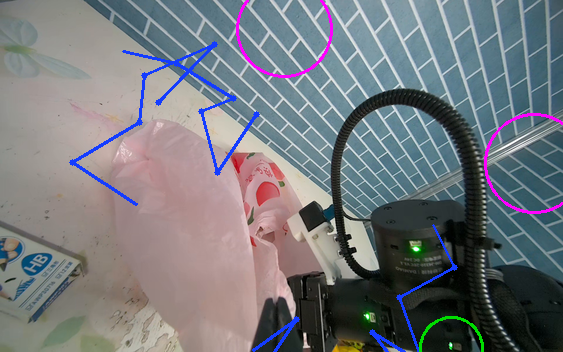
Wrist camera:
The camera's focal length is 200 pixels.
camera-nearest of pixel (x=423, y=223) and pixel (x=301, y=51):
pixel (x=423, y=223)
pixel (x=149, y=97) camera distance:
387mm
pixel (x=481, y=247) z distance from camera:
117mm
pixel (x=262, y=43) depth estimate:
479mm
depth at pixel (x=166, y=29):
456mm
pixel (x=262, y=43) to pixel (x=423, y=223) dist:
508mm
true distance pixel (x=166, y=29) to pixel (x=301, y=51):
318mm
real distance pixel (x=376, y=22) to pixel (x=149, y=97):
518mm
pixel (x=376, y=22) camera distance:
452mm
